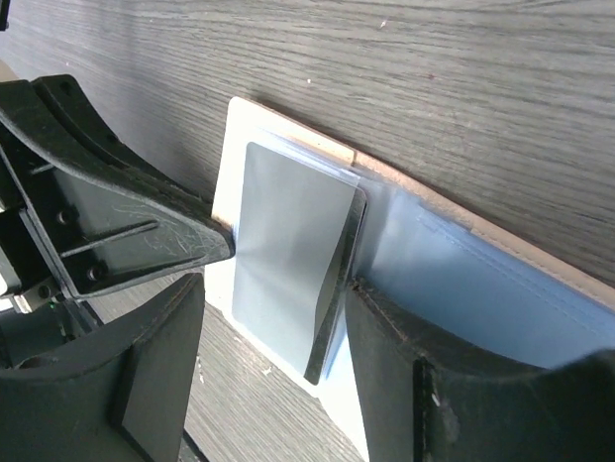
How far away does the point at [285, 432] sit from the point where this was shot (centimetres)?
Estimated at 20.8 cm.
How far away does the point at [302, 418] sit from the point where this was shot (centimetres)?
Estimated at 19.5 cm.
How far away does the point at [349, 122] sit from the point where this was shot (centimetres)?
Estimated at 14.1 cm.
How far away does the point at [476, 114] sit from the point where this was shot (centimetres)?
Estimated at 11.3 cm.
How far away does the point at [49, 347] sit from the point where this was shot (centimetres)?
Estimated at 40.2 cm.
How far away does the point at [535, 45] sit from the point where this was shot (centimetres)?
Estimated at 10.0 cm.
